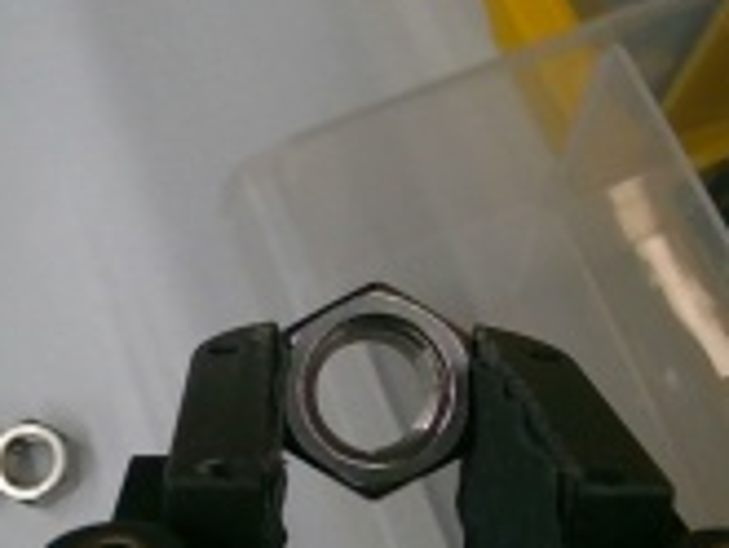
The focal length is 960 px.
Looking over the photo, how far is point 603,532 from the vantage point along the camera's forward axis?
0.073 meters

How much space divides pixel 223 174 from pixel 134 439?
3.27 inches

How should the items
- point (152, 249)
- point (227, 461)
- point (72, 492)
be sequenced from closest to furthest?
point (227, 461), point (72, 492), point (152, 249)

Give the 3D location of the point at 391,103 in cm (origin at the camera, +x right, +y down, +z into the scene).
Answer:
(0.4, -3.1, 17.7)

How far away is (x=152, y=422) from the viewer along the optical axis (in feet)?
0.860

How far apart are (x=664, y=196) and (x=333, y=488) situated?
0.390ft

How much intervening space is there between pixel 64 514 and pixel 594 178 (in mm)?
162

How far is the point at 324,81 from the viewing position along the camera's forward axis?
298mm

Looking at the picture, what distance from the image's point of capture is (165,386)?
0.872 ft

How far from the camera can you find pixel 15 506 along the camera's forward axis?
0.831 feet

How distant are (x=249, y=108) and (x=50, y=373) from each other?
100mm

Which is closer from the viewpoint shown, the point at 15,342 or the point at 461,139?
the point at 461,139

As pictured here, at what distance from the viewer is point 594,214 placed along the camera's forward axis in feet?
0.756

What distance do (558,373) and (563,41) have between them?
0.105m

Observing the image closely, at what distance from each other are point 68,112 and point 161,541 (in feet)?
0.813

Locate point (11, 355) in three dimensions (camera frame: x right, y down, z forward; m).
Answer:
(-0.102, 0.024, 0.268)

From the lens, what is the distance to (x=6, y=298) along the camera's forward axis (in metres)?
0.273

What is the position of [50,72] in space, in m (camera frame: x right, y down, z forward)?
(-0.099, -0.063, 0.298)

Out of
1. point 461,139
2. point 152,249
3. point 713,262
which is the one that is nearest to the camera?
point 713,262

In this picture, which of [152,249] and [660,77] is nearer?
[660,77]

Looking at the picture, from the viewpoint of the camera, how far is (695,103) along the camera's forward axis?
0.793ft

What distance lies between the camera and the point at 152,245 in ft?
0.917

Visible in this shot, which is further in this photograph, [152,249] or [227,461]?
[152,249]
